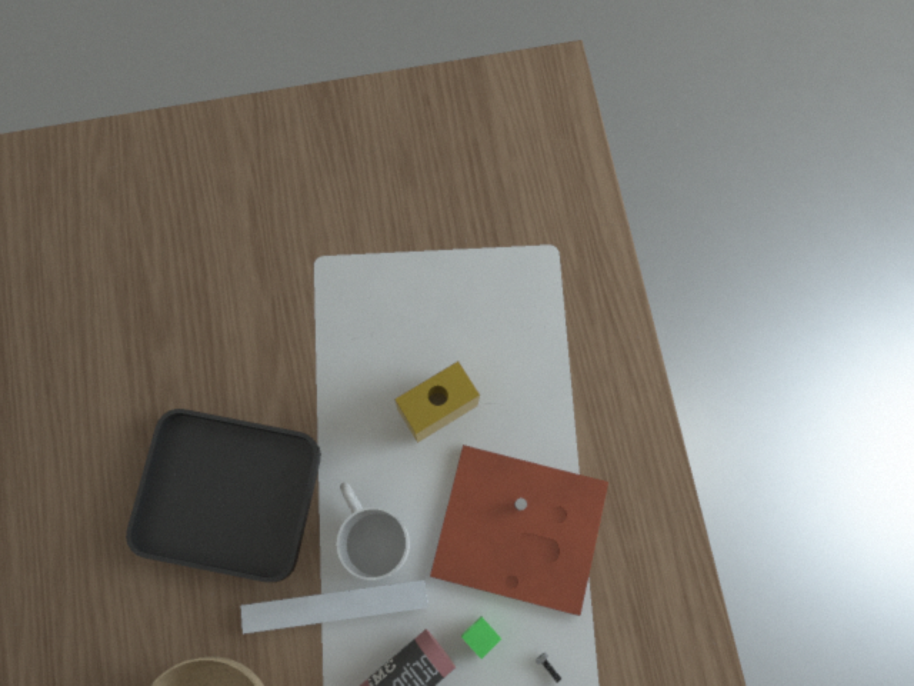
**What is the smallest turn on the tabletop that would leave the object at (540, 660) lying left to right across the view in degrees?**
Approx. 51 deg

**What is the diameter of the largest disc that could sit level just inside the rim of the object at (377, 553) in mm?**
Approx. 68 millimetres

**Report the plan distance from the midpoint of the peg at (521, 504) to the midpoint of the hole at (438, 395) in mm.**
Approx. 143 millimetres

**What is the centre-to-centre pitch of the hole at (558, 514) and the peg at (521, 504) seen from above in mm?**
Approx. 44 millimetres

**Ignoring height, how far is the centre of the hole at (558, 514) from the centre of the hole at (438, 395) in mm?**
Approx. 181 millimetres

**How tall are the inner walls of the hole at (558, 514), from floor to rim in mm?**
Approx. 3 millimetres

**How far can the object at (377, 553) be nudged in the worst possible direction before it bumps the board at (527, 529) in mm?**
Approx. 29 millimetres

